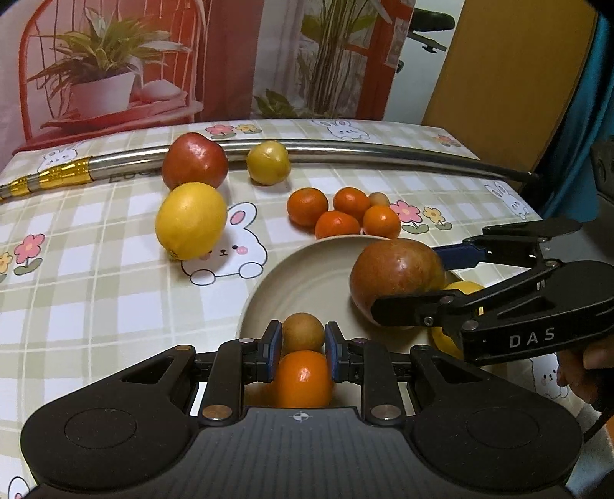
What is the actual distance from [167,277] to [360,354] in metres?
0.153

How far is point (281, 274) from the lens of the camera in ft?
0.614

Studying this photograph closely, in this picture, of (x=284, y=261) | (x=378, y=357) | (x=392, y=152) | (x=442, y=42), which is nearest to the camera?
(x=378, y=357)

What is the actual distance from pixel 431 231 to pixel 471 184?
180 mm

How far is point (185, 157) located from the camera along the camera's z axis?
0.217 meters

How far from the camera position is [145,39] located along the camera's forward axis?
0.346 meters

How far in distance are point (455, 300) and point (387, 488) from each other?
0.104 meters

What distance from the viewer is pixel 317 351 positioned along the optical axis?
0.446ft

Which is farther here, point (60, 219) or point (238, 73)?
point (238, 73)

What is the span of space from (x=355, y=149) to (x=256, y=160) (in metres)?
0.129

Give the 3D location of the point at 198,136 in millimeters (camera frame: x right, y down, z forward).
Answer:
(-92, -108, 227)

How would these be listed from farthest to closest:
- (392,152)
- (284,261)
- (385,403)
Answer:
1. (392,152)
2. (284,261)
3. (385,403)

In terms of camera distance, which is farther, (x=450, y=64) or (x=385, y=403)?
(x=450, y=64)

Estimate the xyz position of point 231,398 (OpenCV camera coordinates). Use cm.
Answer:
(-1.8, 3.5, 6.5)

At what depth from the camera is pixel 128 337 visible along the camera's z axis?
6.14 inches

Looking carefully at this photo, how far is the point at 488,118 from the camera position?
47.0 centimetres

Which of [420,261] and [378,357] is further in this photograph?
[420,261]

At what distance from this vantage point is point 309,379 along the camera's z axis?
0.378 feet

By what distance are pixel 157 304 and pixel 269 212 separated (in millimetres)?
129

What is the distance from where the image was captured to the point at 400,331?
18.8 cm

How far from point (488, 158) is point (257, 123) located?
497mm

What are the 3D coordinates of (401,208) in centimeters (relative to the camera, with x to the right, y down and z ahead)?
(10.8, -5.4, 29.8)

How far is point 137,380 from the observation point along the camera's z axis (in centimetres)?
7.0
